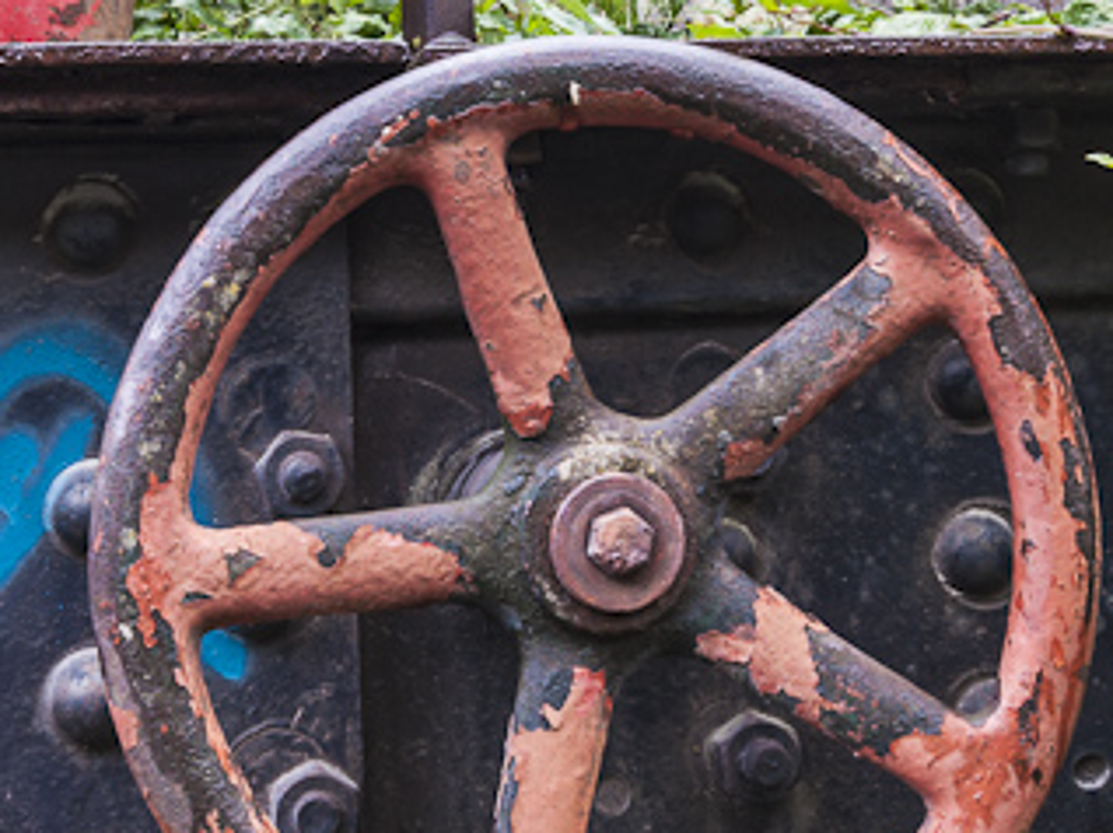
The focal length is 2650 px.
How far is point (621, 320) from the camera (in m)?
1.254
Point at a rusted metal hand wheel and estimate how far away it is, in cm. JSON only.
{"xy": [589, 561], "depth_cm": 102.5}
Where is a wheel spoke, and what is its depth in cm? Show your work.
Location: (295, 565)
Opposite edges: (131, 572), (460, 558)
Apparent size = sqrt((460 - 131)^2 + (572 - 558)^2) = 329 px
Actual size: about 12.6 cm
Depth = focal length * actual size / apparent size = 2650 * 12.6 / 329 = 101.5 cm
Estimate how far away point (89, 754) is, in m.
1.168
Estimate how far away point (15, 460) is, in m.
1.190
